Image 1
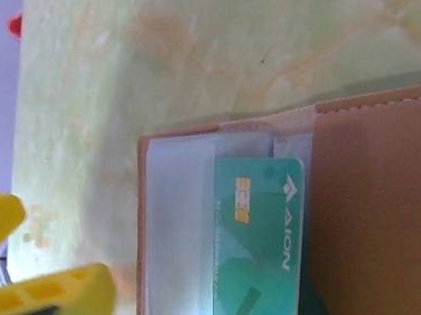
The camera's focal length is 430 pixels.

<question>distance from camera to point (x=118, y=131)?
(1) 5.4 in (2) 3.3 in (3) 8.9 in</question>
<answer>(3) 8.9 in</answer>
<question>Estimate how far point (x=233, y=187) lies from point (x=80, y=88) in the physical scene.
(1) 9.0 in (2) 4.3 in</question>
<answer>(1) 9.0 in</answer>
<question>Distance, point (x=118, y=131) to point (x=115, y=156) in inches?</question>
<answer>0.5 in.</answer>
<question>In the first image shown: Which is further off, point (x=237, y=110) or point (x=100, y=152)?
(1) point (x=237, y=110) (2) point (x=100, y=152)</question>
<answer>(2) point (x=100, y=152)</answer>
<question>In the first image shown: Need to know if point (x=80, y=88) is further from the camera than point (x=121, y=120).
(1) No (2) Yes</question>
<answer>(2) Yes</answer>
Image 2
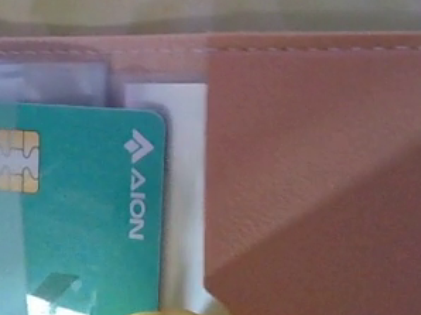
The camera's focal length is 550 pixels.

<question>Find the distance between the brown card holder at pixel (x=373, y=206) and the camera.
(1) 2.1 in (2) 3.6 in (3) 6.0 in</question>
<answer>(2) 3.6 in</answer>
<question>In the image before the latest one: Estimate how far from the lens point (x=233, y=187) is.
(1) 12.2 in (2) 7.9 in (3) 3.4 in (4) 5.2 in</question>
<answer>(3) 3.4 in</answer>
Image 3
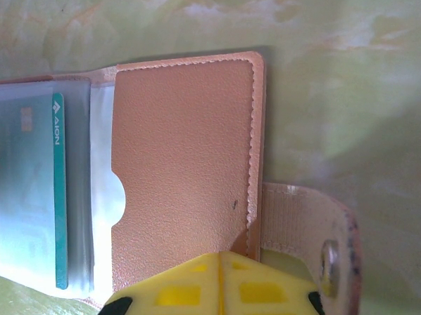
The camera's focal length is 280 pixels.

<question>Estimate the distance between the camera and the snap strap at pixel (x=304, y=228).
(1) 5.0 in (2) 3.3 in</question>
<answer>(2) 3.3 in</answer>
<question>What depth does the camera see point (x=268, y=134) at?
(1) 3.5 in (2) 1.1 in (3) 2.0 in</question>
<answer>(1) 3.5 in</answer>
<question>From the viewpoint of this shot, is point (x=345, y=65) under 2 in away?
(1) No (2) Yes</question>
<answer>(1) No</answer>
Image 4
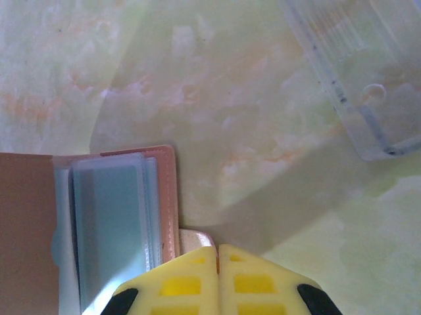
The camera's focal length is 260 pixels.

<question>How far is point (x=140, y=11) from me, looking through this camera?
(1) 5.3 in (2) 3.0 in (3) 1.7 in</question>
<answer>(1) 5.3 in</answer>
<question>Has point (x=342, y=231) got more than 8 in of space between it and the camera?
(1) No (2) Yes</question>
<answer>(1) No</answer>
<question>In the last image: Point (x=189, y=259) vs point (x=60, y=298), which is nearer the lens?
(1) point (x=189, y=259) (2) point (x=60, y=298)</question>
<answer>(1) point (x=189, y=259)</answer>
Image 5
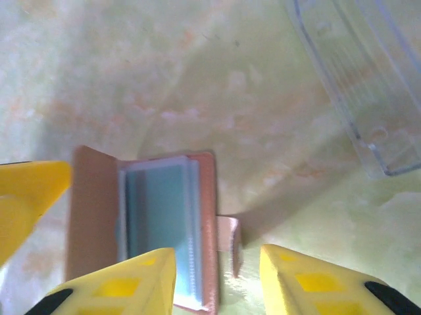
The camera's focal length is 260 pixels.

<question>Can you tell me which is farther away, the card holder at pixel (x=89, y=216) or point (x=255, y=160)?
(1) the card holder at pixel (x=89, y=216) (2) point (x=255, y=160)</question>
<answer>(1) the card holder at pixel (x=89, y=216)</answer>
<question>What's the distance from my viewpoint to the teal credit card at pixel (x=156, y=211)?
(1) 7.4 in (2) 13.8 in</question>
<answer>(1) 7.4 in</answer>
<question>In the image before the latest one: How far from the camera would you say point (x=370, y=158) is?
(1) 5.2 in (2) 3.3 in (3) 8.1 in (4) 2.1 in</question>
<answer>(2) 3.3 in</answer>
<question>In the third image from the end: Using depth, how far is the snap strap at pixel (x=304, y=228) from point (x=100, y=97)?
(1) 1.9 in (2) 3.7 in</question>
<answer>(2) 3.7 in</answer>
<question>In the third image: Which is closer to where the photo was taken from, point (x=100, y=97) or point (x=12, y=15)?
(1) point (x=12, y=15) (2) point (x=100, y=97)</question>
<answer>(2) point (x=100, y=97)</answer>
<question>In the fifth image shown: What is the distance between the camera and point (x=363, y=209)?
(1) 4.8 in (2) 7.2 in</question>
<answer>(1) 4.8 in</answer>
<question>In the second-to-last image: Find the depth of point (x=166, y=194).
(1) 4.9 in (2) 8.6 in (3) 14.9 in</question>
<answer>(1) 4.9 in</answer>
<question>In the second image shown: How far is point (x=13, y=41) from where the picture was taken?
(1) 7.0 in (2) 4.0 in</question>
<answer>(2) 4.0 in</answer>
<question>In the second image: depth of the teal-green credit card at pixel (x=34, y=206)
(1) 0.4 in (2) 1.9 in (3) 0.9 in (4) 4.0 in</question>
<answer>(4) 4.0 in</answer>
